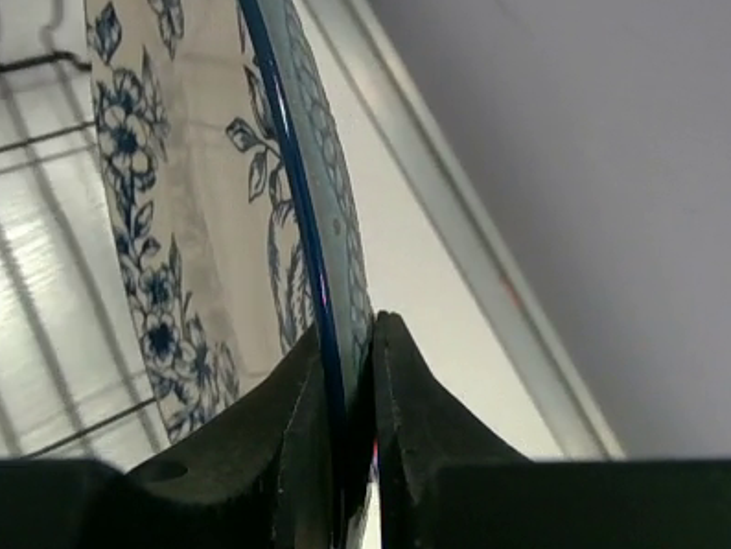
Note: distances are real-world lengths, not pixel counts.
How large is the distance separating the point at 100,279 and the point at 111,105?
5.71 inches

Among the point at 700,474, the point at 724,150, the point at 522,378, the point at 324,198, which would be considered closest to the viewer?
the point at 700,474

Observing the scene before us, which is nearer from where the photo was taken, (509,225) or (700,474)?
(700,474)

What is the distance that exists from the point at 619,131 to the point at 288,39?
284 millimetres

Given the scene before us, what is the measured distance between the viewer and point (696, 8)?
0.983ft

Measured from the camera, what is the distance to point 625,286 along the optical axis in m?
0.413

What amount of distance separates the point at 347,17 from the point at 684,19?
214 millimetres

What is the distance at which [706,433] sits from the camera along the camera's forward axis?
0.421 metres

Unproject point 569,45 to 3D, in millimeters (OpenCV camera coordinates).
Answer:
(104, -117, 361)

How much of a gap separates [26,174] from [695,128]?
31.9 cm

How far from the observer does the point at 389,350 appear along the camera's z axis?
120 millimetres

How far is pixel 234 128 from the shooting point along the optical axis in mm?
186

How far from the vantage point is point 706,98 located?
317 millimetres

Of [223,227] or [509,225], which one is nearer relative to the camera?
[223,227]

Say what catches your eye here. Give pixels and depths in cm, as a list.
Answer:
- blue floral plate [199,159]: 20.6 cm

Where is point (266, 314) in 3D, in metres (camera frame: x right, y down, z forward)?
(-0.026, 0.010, 0.191)

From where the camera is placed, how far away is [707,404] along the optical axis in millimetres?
410

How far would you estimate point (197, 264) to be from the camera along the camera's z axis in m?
0.224
